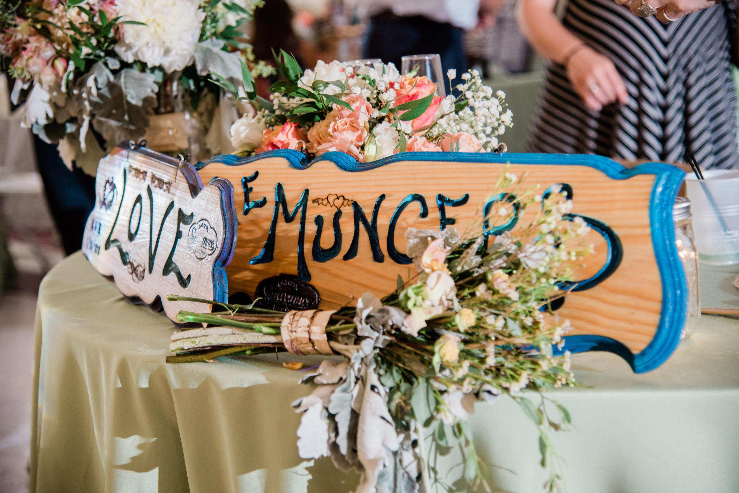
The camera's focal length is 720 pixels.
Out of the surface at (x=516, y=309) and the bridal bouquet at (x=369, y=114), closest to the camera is the surface at (x=516, y=309).
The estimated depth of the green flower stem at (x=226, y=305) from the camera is 649 millimetres.
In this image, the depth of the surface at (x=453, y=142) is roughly 756 millimetres.
